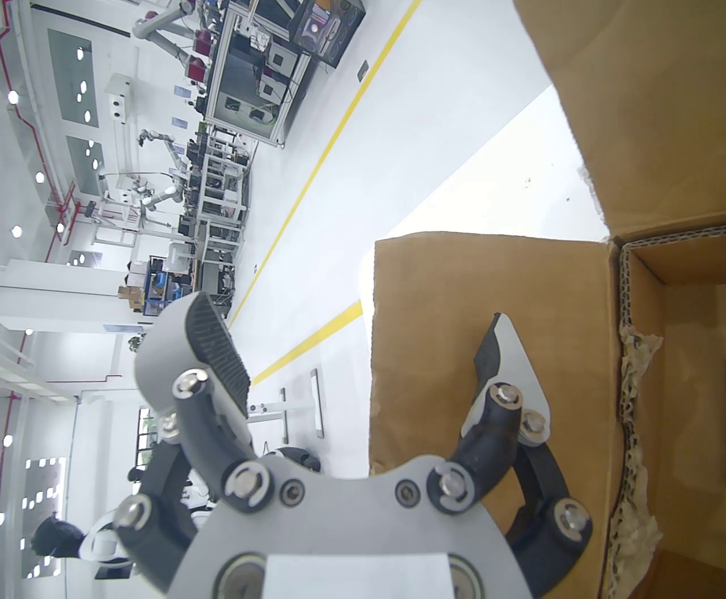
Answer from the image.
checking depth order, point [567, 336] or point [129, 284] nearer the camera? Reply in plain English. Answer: Looks like point [567, 336].
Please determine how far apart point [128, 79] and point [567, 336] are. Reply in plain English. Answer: roughly 7.48 m
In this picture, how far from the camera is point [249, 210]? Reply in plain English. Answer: It's roughly 4.36 m from the lens.
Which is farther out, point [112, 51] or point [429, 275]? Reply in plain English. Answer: My answer is point [112, 51].
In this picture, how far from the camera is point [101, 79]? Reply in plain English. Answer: Looks like 4.55 m.
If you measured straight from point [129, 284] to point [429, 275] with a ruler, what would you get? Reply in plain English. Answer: roughly 6.78 m
